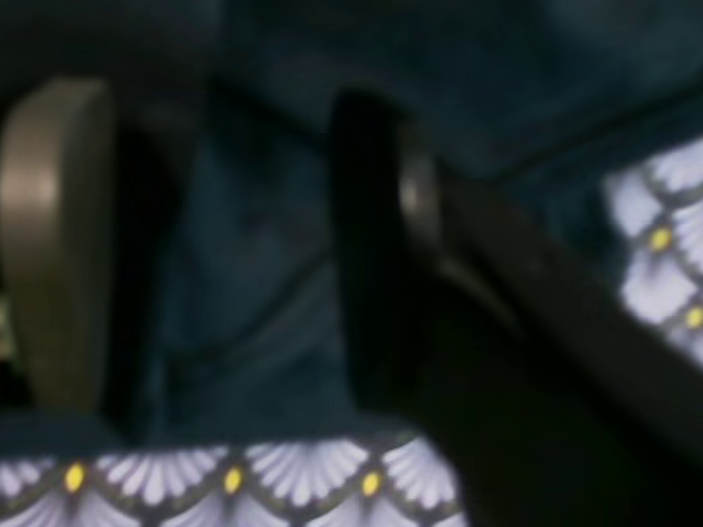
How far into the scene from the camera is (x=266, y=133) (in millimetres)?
160

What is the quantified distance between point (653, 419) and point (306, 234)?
0.379 ft

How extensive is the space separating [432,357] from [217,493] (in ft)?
0.392

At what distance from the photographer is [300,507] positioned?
0.674 feet

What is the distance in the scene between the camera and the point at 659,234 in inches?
9.12

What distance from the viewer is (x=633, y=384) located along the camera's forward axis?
0.219ft

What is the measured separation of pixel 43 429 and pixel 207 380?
0.124 feet

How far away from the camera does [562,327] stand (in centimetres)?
7.3

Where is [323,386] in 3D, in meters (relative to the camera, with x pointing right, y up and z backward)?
(-0.008, -0.028, -0.188)

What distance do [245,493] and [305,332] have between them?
0.048 meters

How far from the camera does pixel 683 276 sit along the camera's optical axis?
239 mm

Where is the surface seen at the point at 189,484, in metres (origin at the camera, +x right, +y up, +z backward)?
(-0.040, -0.053, -0.189)

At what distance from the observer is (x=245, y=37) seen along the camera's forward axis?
145mm

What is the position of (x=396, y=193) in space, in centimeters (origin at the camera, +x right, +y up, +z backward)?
(0.5, 0.8, -8.9)

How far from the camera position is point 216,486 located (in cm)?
19.3

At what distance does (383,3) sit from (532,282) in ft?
0.284

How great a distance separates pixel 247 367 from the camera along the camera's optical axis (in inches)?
7.00
